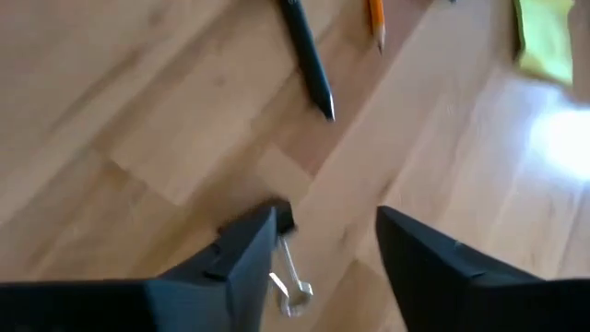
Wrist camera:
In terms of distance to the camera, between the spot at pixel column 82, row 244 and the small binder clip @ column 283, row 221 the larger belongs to the small binder clip @ column 283, row 221.
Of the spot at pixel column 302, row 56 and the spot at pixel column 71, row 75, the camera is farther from the spot at pixel column 302, row 56.
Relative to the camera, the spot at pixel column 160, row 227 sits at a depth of 126 mm.
